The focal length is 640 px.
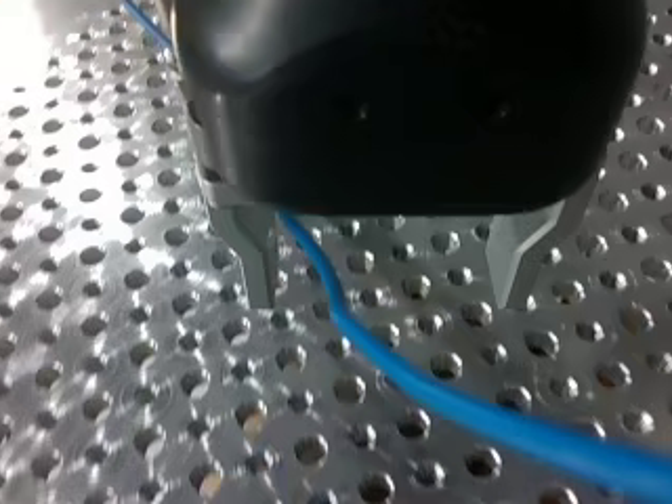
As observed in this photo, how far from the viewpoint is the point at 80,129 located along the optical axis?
253 millimetres

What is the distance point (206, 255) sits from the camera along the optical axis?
0.211 m

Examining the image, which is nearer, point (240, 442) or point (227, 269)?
point (240, 442)

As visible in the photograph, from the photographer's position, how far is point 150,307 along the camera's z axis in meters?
0.200

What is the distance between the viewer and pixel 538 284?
193 mm

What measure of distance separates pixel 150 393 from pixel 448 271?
9.6 centimetres

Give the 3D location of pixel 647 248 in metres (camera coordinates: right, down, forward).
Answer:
(0.096, -0.001, 0.197)

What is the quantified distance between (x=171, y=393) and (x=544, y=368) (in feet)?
0.347

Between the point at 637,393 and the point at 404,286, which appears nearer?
the point at 637,393

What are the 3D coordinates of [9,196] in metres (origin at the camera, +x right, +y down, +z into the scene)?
(-0.119, -0.020, 0.234)

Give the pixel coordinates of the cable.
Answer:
(431,387)

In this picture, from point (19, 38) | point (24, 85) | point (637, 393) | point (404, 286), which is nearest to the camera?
point (637, 393)

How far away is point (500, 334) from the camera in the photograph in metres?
0.184

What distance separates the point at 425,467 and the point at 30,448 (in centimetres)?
10.8

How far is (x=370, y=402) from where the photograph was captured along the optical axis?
0.176 m

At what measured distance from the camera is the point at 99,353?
192 mm

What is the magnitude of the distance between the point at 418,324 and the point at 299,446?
0.050 meters

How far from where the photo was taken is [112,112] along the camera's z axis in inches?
10.12
